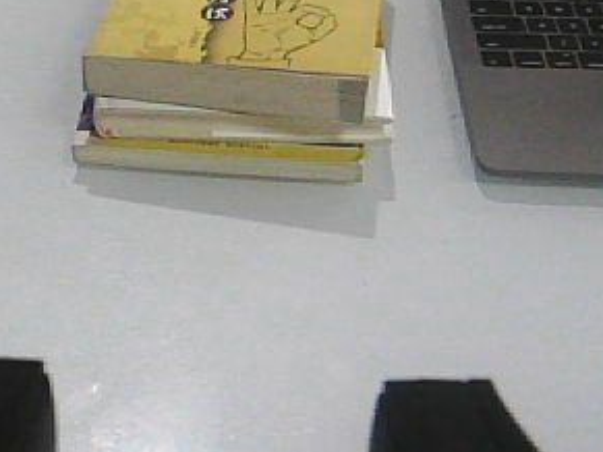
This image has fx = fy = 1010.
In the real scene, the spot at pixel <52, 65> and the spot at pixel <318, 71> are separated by 190 millimeters, point to point.
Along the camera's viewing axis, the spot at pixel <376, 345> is 465 millimeters out.
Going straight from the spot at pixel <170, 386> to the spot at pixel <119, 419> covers 27 millimeters.
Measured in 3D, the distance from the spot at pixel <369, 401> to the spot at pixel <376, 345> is 33 millimeters.
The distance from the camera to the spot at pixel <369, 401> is 441 millimeters.
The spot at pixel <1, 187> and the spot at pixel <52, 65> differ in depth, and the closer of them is the spot at pixel <1, 187>.
